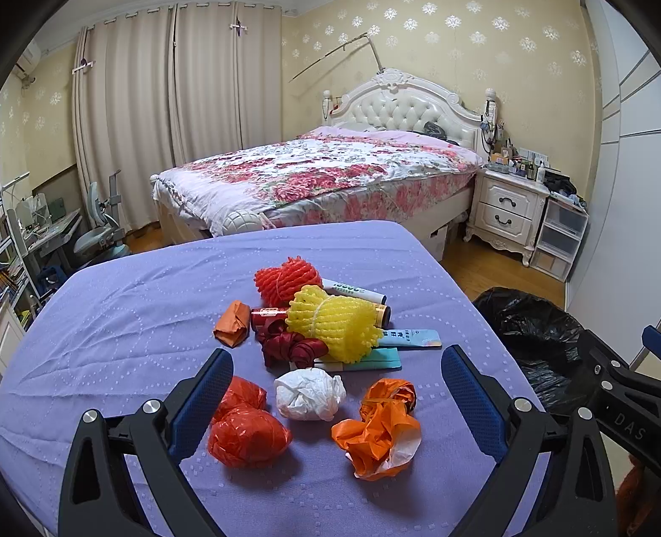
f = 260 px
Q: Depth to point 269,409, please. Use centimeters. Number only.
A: 17.6
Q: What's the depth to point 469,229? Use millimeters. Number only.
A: 1680
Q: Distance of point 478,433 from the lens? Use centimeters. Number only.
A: 6.6
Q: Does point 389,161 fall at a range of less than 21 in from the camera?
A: no
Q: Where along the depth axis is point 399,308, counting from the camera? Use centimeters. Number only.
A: 26.8
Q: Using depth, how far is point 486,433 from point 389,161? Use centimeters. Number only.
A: 107.5
